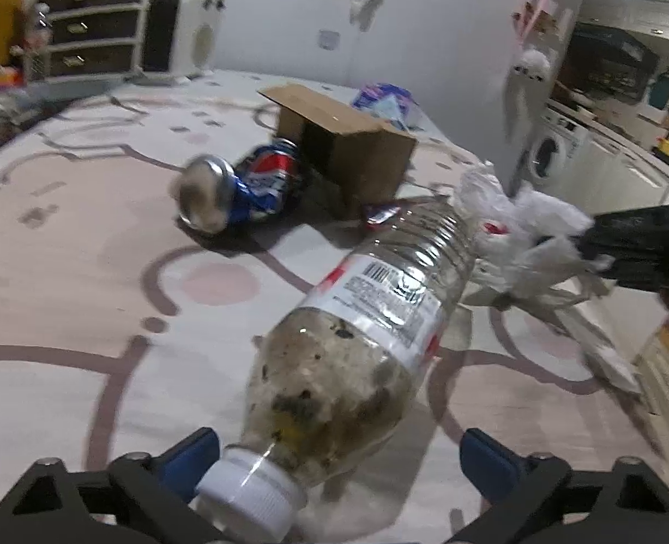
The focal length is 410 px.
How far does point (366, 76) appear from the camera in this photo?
1070 millimetres

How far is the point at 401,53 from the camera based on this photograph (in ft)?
3.370

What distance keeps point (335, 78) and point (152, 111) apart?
2.167 ft

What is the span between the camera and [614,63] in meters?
2.422

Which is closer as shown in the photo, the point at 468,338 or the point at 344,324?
the point at 344,324

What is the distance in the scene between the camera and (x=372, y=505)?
148 millimetres

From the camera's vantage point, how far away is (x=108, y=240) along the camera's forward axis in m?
0.264

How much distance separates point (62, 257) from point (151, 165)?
178 millimetres

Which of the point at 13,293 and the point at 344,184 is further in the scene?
the point at 344,184

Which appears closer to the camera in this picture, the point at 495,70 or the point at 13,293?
the point at 13,293

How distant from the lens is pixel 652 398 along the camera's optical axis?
1.411 meters

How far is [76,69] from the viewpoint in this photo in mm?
788

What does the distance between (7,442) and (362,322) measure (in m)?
0.166

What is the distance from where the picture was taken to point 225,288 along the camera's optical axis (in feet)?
0.802

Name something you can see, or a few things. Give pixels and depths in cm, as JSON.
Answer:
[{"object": "cardboard box", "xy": [341, 154], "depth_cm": 34.5}]

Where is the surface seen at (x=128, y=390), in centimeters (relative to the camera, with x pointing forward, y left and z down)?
(16.8, 9.8, 5.3)

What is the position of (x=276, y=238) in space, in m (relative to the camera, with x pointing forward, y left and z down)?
(0.306, 0.043, -0.026)

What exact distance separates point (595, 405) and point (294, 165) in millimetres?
286
